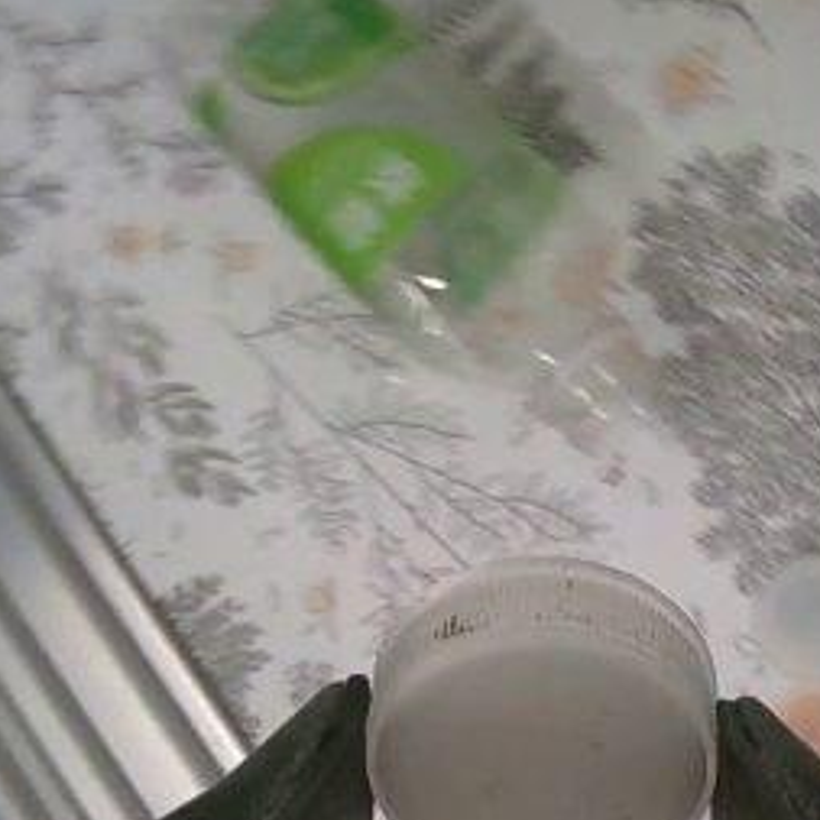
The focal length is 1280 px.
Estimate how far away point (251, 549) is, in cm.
38.4
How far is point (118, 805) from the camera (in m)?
0.399
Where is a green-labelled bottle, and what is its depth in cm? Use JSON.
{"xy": [393, 173], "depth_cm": 30.7}
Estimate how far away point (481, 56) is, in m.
0.361
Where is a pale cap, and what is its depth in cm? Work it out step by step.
Location: (546, 740)
Endpoints: (371, 726), (714, 726)
Size in pixels = 714 - 371 = 343 px
Actual size ≈ 3.6 cm
Depth = focal length · actual size / size in pixels = 1280 · 3.6 / 343 = 13.4 cm
